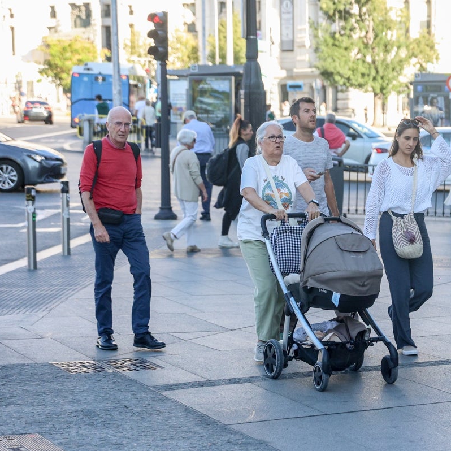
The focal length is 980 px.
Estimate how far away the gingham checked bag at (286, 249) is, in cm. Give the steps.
Edges: (289, 223), (282, 276)
Actual size ≈ 35.5 cm
Apparent size = √((289 - 282)² + (276 - 223)²) = 53 px
Depth = focal length · actual size / apparent size = 980 · 35.5 / 53 = 656.4 cm
